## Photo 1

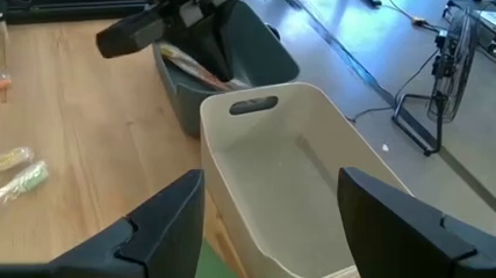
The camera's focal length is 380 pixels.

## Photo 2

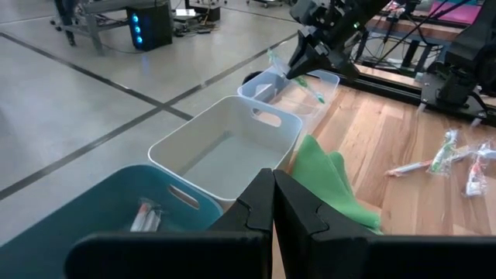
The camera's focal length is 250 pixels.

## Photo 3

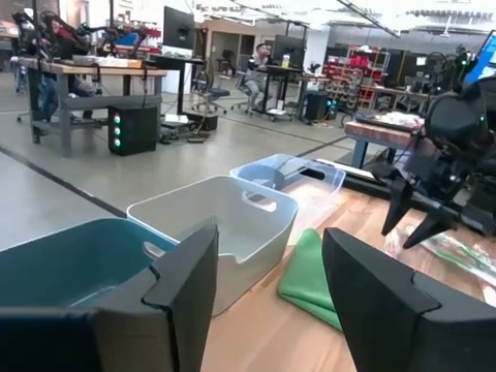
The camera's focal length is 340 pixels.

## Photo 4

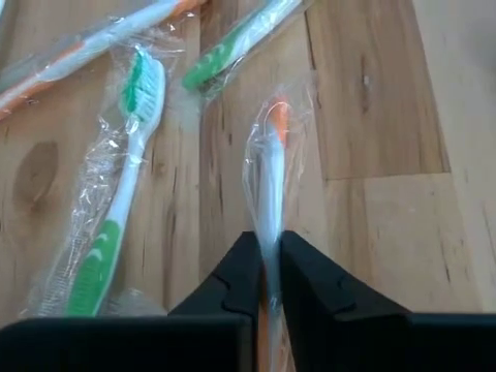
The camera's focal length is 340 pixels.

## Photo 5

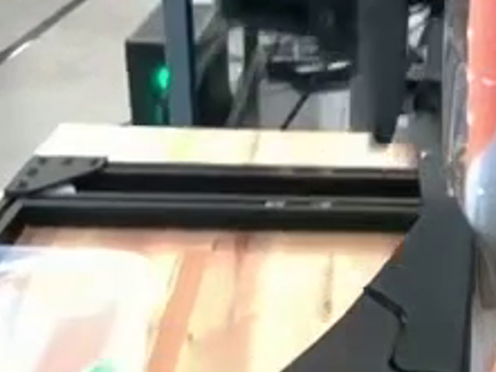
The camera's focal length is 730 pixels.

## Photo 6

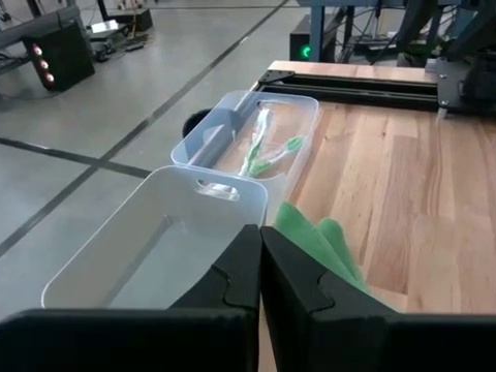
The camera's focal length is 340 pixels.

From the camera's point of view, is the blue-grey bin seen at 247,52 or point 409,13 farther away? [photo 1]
Point 409,13.
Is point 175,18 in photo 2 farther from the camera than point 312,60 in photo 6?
Yes.
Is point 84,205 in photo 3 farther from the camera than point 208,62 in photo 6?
No.
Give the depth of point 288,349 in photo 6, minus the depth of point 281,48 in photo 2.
-3541 millimeters.
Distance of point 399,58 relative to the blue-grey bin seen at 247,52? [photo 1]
2154 millimeters.
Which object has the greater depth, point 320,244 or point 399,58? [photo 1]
Point 399,58.
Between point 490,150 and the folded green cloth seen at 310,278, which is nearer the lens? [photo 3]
The folded green cloth seen at 310,278.
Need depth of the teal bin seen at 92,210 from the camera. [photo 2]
259 millimeters.
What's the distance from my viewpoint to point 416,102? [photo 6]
584 millimeters.
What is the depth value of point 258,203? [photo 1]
385 millimeters.
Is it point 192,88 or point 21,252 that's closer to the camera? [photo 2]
Point 21,252.
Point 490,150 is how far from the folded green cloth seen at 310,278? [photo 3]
323 millimeters.
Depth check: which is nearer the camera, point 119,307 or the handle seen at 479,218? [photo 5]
The handle seen at 479,218.
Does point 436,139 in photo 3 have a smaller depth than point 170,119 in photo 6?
Yes.
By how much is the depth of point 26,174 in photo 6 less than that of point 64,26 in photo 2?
1018 millimeters.
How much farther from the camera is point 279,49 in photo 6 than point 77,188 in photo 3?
852 millimeters.
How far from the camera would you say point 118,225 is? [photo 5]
593 millimeters.
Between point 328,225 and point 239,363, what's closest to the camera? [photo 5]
Point 239,363.
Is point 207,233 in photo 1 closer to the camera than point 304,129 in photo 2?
Yes.
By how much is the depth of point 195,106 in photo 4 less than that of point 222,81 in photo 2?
2539 millimeters.
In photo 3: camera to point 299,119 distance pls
6351 millimeters.
